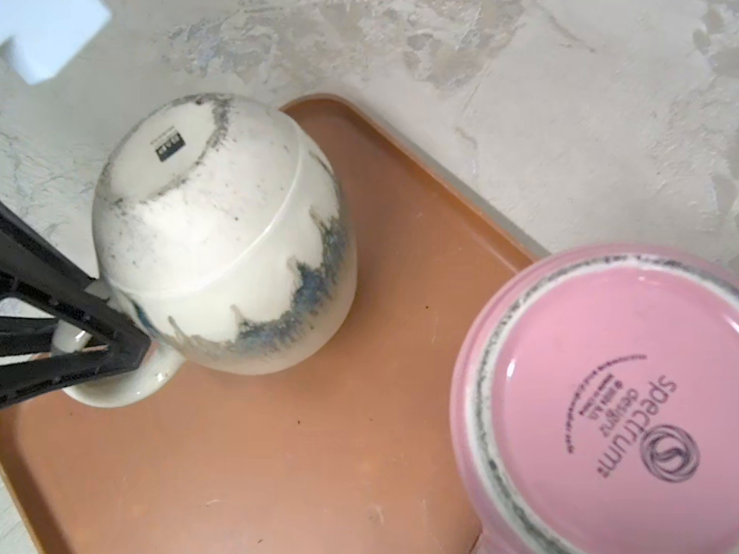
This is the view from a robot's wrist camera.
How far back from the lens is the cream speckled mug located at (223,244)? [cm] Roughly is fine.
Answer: ~18 cm
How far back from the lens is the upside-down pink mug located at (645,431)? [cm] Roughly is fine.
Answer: ~12 cm
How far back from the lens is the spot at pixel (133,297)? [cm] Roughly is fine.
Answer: ~19 cm
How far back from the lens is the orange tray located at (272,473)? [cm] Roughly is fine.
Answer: ~25 cm
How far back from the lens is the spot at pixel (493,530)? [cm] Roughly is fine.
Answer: ~12 cm
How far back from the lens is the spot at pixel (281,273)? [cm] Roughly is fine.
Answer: ~19 cm
